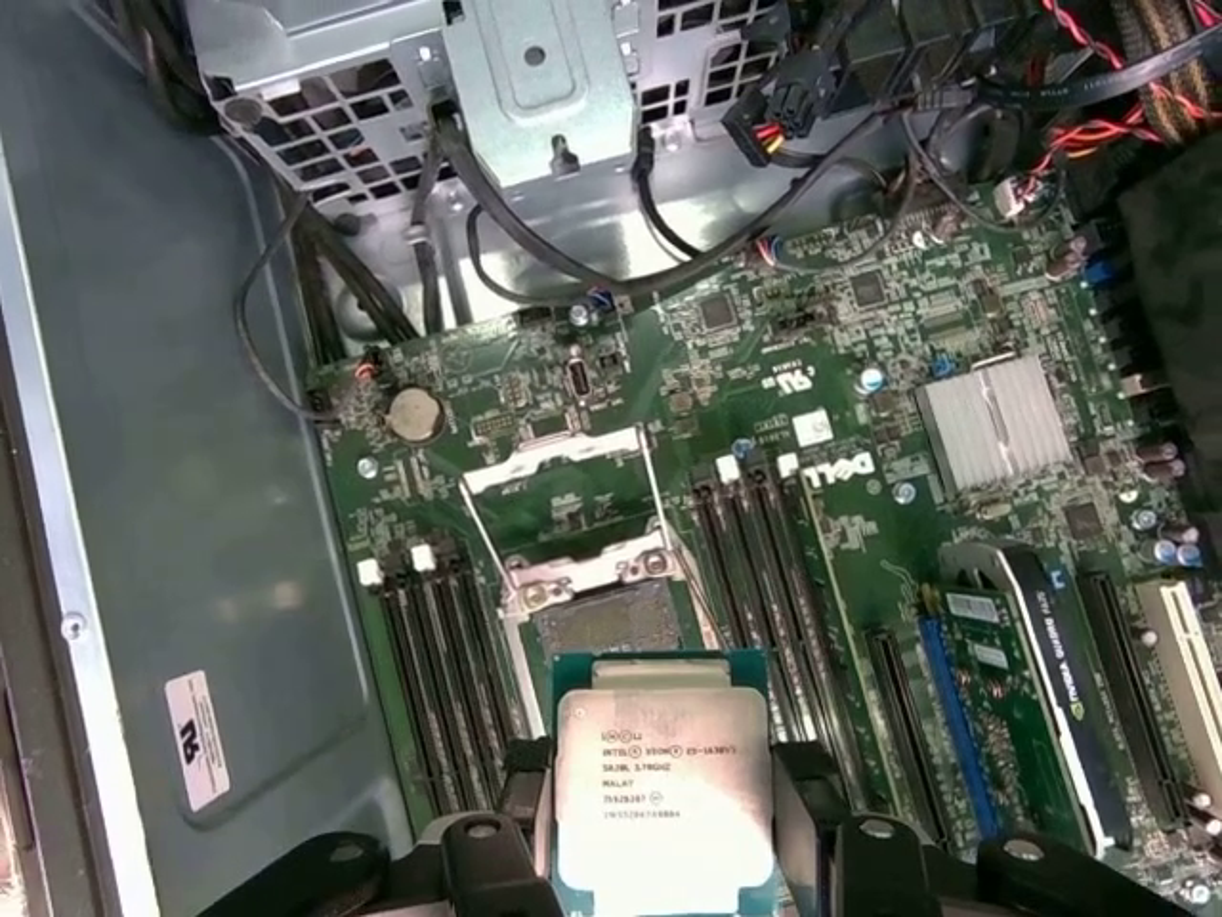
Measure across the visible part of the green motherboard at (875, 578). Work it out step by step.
Actual size ≈ 29.8 cm
Edge pixels: (369, 642), (1171, 542)
Apparent size = sqrt((1171 - 369)^2 + (642 - 542)^2) = 808 px
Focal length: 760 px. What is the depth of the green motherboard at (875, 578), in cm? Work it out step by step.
Depth = focal length * actual size / apparent size = 760 * 29.8 / 808 = 28.0 cm
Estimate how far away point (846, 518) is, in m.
0.28
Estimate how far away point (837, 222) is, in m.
0.31
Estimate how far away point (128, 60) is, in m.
0.23
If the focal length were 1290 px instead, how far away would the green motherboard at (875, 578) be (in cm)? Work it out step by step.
Depth = focal length * actual size / apparent size = 1290 * 29.8 / 808 = 47.6 cm
